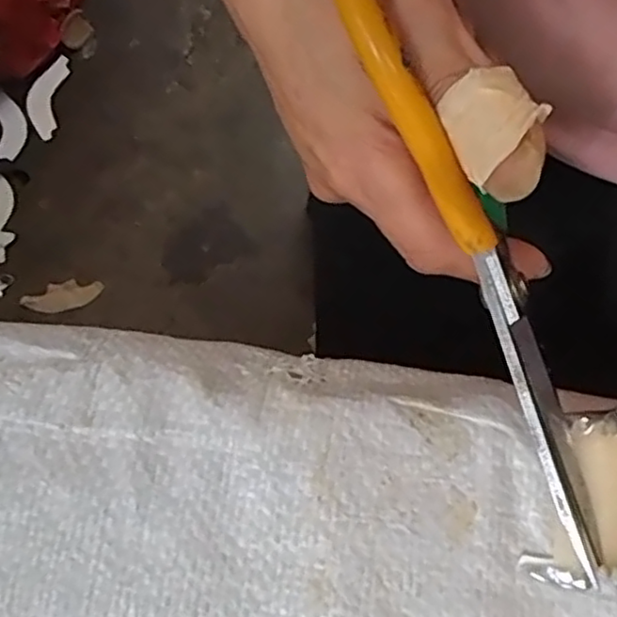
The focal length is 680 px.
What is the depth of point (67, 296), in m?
0.922
